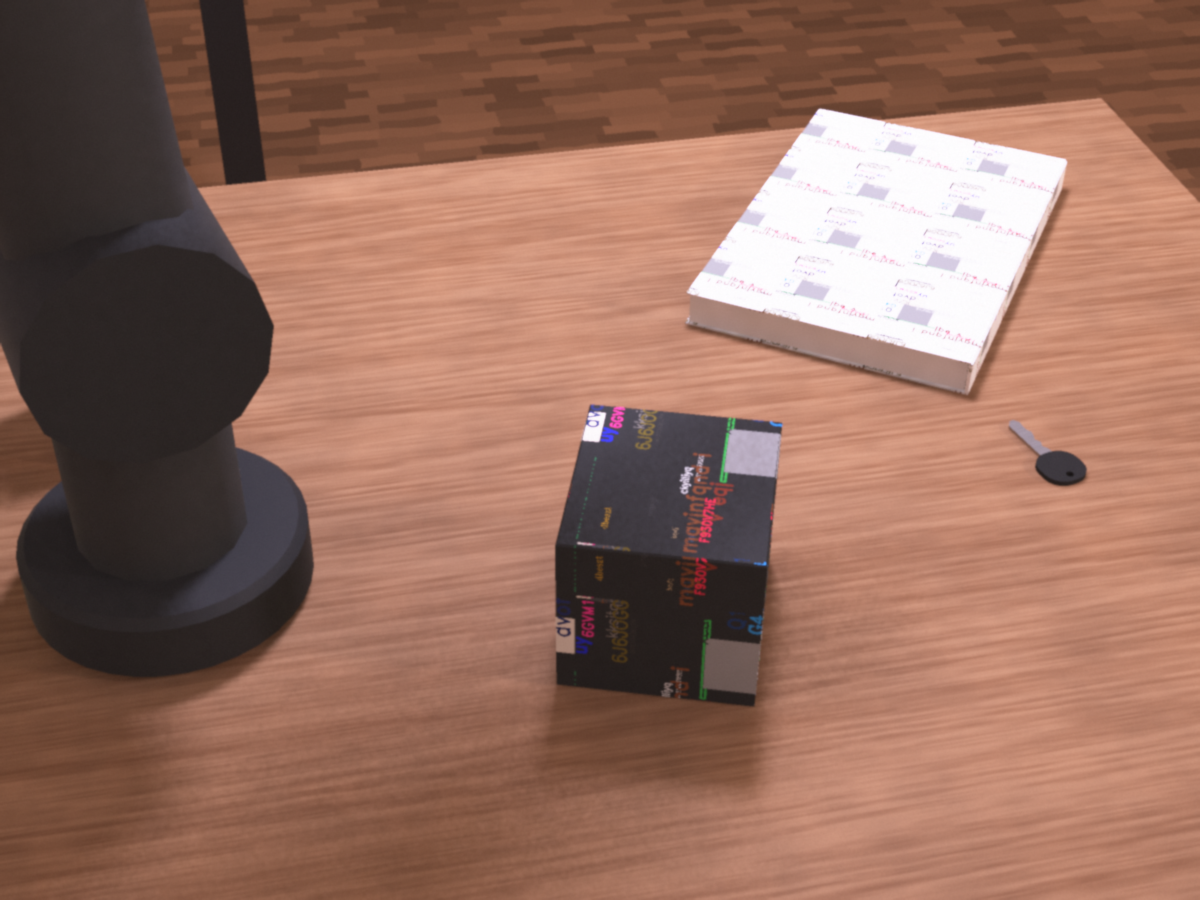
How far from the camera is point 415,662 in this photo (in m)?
0.757

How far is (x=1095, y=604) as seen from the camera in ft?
2.588

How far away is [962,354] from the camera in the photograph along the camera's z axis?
90.5cm

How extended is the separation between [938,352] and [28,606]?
467mm

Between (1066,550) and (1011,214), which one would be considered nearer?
(1066,550)

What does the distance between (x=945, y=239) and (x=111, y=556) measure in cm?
50.7

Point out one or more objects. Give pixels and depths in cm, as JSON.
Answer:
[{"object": "book", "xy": [882, 249], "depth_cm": 98.4}]

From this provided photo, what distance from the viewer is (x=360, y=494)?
845mm

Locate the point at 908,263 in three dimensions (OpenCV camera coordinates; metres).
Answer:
(0.173, -0.105, 0.973)

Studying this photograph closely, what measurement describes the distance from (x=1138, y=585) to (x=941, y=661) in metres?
0.110

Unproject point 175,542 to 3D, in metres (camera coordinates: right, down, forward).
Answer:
(-0.180, 0.039, 0.736)

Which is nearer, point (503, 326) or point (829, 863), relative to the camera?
point (829, 863)

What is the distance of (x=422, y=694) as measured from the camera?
0.742 meters

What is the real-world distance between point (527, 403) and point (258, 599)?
0.211 meters

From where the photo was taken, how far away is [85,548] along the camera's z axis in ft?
2.460

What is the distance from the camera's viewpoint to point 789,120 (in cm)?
292.4

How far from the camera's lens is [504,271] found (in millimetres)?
1001
